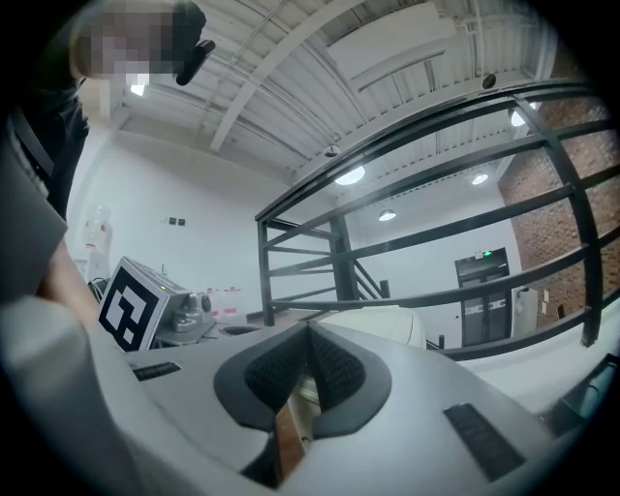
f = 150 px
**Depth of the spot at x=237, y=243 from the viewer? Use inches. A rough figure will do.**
The camera is 96 inches from the spot at x=237, y=243.

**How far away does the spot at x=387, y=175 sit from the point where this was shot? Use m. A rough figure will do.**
4.43 metres.

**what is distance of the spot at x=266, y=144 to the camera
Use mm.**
I'd say 2832 millimetres.

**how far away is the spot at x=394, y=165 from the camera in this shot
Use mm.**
I'd estimate 3849 millimetres.

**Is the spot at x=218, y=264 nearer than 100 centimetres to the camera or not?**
no

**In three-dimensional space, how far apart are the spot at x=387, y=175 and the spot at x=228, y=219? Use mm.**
Estimated: 4989 millimetres.

